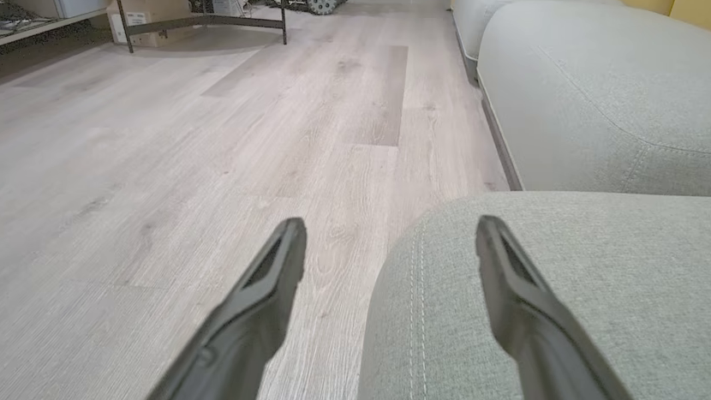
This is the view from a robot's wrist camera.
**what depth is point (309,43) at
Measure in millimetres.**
Around 2155 millimetres.

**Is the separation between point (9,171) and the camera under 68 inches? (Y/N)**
Y.

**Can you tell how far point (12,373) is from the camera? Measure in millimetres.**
Around 637 millimetres.

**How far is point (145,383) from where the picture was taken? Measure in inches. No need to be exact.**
Around 24 inches.

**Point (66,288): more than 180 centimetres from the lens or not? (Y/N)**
N.

